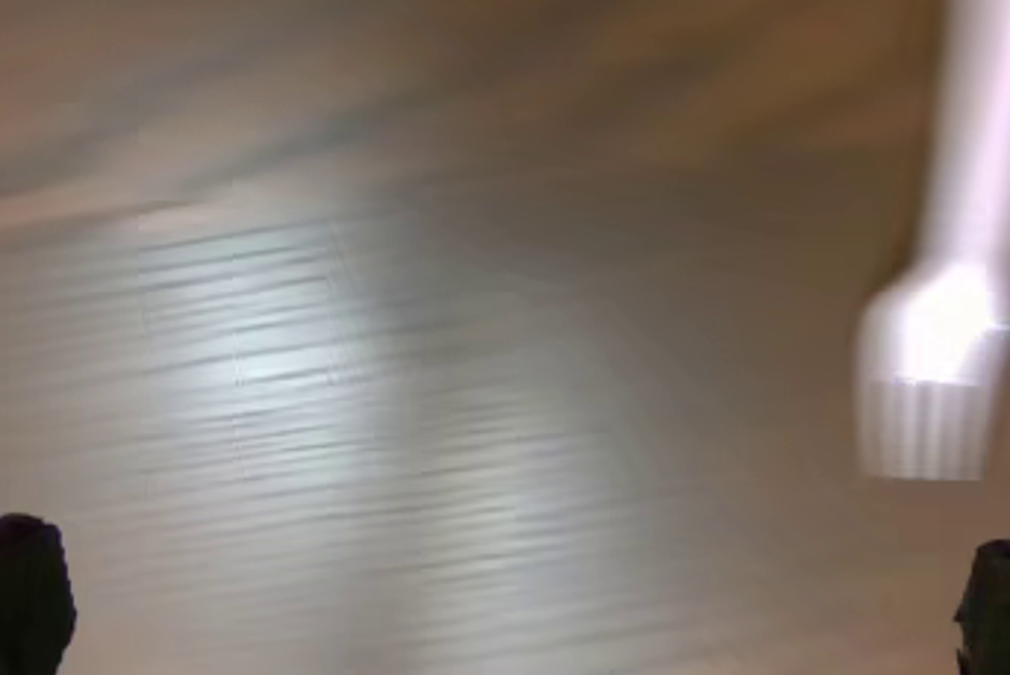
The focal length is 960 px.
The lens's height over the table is 20 cm.
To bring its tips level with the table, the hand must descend 13 cm.
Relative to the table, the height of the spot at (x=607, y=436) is 0 cm.
